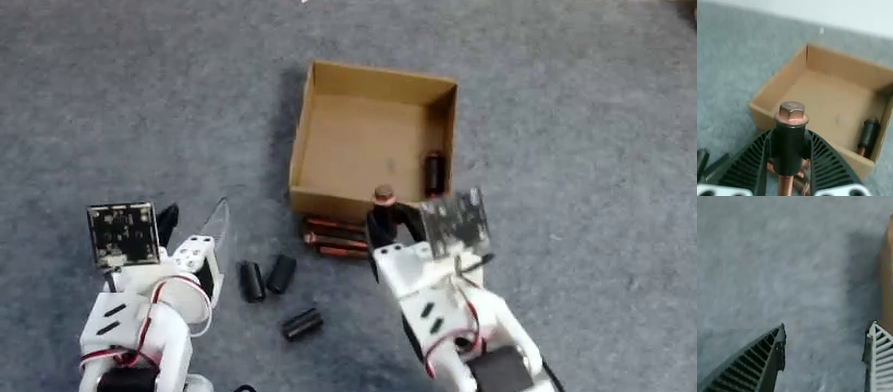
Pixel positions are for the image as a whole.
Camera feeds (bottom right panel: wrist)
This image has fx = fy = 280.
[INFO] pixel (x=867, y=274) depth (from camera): 309 mm
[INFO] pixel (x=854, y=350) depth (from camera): 247 mm
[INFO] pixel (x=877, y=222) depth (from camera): 371 mm
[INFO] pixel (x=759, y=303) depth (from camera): 277 mm
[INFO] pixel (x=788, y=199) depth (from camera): 399 mm
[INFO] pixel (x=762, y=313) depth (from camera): 270 mm
